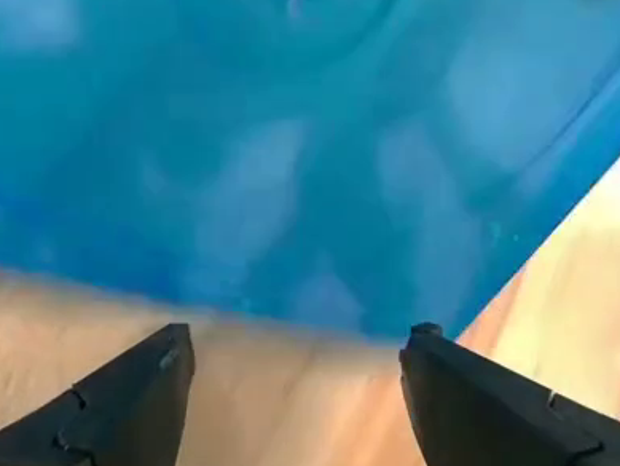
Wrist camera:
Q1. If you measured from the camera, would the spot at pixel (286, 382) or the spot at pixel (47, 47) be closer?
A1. the spot at pixel (47, 47)

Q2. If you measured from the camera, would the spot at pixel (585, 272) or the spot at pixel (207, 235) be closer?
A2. the spot at pixel (207, 235)

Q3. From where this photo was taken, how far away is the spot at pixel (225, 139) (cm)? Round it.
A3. approximately 13 cm

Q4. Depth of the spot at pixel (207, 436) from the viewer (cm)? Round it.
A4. approximately 12 cm

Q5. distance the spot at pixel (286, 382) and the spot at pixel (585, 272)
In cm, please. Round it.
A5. approximately 13 cm

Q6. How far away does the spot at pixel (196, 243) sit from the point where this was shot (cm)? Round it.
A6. approximately 13 cm

